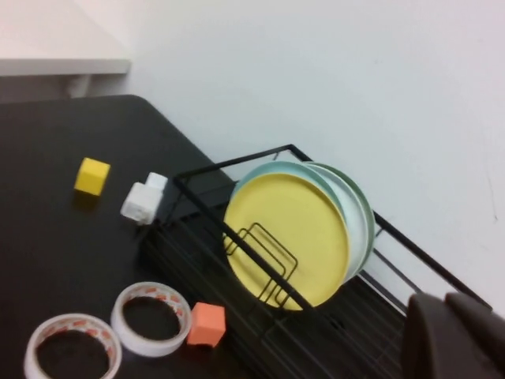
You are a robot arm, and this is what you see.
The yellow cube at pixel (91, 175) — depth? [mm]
The depth is 690 mm.
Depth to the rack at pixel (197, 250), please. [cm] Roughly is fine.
That's 69 cm.
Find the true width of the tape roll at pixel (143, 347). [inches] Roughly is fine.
Close to 4 in.
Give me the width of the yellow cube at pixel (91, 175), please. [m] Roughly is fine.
It's about 0.04 m across.
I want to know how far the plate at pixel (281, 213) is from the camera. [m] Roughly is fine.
The depth is 0.68 m.
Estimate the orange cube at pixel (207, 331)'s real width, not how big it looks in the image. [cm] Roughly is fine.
Approximately 4 cm.
